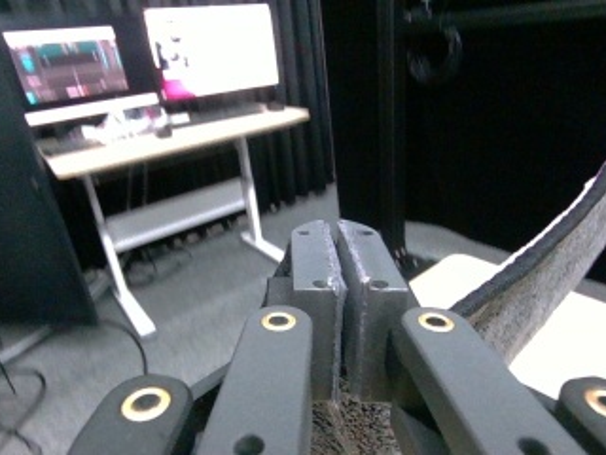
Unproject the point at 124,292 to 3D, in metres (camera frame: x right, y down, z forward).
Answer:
(-0.878, 0.320, 1.995)

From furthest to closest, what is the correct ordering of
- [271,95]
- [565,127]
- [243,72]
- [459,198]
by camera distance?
[271,95], [243,72], [459,198], [565,127]

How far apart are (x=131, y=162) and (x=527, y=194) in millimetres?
1276

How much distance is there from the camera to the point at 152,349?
5.539 feet

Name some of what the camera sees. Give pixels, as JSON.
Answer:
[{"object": "cloth", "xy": [576, 237]}]

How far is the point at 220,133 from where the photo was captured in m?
1.657

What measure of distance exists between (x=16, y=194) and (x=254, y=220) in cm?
120.3

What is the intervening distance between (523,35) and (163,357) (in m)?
1.612

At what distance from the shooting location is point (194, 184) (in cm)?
235.1

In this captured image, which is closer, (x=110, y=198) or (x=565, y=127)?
(x=565, y=127)

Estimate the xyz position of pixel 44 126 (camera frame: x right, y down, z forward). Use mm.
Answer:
(-1029, -403, 1606)

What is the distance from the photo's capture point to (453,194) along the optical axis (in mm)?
1440

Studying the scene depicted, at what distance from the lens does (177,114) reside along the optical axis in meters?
1.885

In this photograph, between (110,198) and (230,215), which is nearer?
(110,198)

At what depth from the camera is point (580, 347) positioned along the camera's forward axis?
1.655 feet

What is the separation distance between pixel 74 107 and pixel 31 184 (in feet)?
1.441

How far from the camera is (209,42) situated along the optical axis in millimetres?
1875

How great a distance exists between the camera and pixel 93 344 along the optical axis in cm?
176.4
